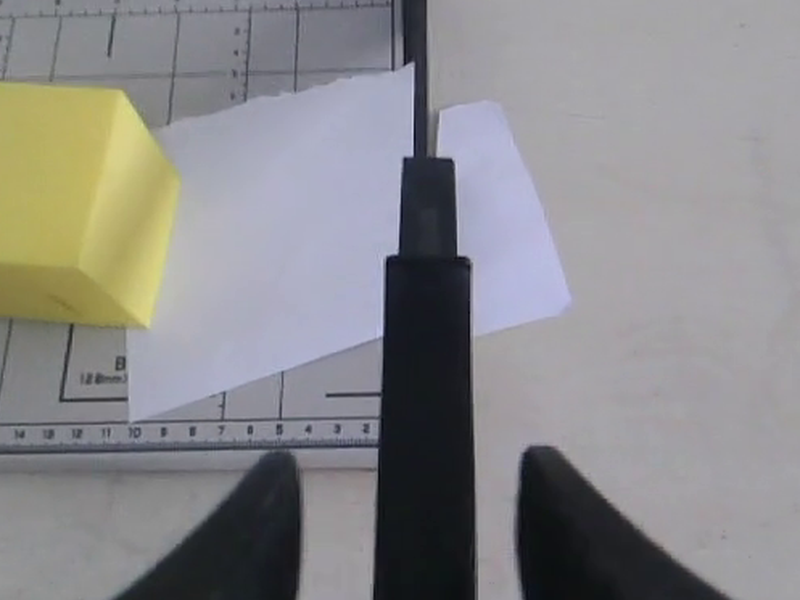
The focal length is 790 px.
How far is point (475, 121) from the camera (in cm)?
35.3
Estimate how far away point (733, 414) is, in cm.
30.6
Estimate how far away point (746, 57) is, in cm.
35.8
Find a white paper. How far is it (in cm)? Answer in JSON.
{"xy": [519, 282], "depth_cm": 32.8}
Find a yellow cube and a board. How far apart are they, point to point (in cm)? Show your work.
Yellow cube: pixel (39, 201), depth ≈ 24.1 cm
Board: pixel (29, 394), depth ≈ 28.4 cm
Gap across the image ≈ 6.8 cm
Depth gap = 28.4 - 24.1 = 4.3 cm
Total distance = √(gap across the image² + depth gap²) = √(6.8² + 4.3²) = 8.0 cm
